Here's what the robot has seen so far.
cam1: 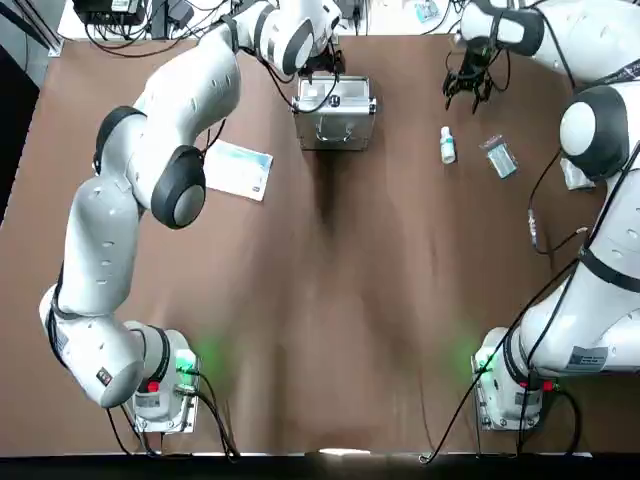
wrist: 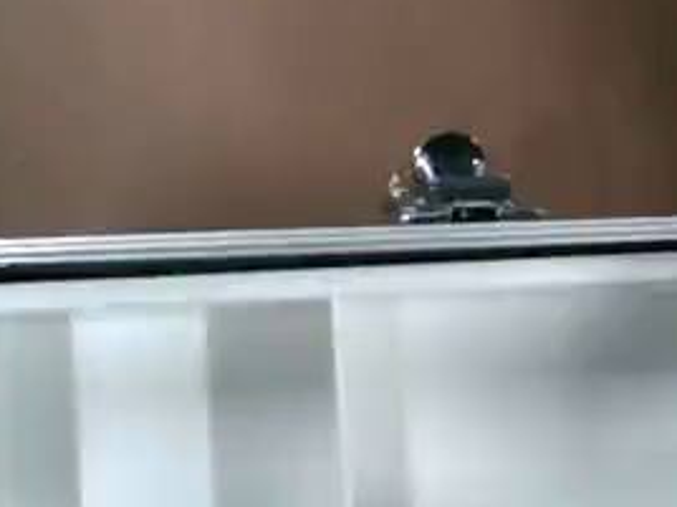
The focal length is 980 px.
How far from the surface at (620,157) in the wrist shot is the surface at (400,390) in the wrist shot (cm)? 15 centimetres.
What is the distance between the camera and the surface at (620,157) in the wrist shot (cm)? 34 centimetres.
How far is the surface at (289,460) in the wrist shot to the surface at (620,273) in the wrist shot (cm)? 9 centimetres.
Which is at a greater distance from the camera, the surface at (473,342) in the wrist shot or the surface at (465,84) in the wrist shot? The surface at (465,84) in the wrist shot.
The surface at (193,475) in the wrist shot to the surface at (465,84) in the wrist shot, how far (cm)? 17 centimetres.
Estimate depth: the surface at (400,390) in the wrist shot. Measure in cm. 24 centimetres.
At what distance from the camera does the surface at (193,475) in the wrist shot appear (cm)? 24 centimetres.
